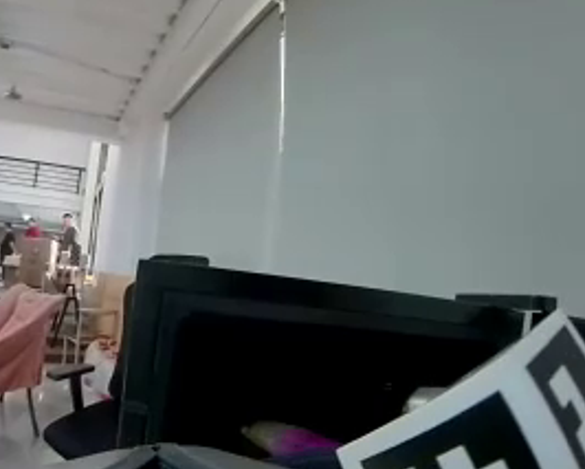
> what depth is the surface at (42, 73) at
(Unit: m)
2.42m.
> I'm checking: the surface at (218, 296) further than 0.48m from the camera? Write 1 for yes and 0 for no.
0
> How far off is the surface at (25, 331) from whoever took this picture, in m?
1.30m.
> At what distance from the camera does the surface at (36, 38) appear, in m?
1.98m.
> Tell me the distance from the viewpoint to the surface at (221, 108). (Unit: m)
2.11m.
